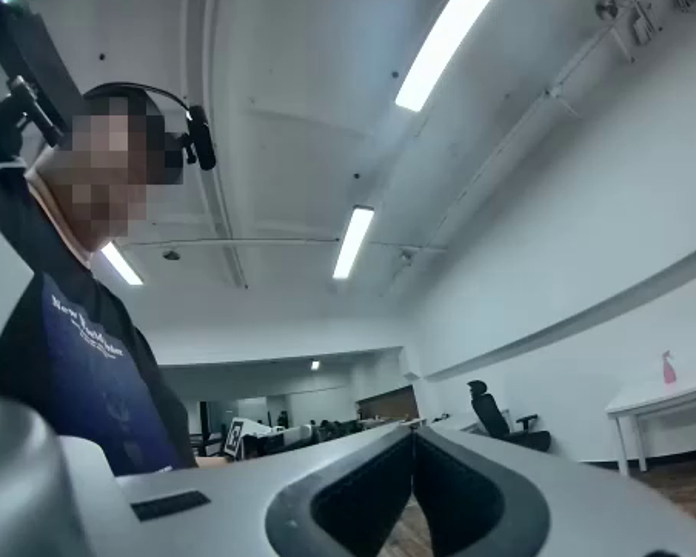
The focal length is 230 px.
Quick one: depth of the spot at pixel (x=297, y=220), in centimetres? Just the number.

313.9

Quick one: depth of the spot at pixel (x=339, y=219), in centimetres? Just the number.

313.8

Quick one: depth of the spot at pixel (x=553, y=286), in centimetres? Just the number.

156.3

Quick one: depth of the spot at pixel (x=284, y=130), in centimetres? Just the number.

215.9

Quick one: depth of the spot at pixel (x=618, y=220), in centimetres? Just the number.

101.7

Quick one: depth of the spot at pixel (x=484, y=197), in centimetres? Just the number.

245.4

